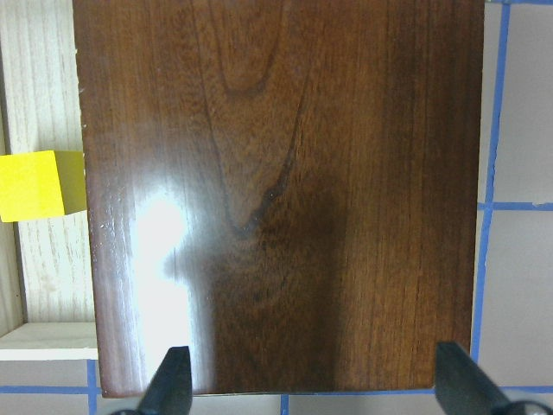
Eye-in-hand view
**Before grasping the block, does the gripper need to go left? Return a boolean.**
true

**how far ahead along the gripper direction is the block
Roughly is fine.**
16 cm

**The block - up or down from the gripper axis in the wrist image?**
up

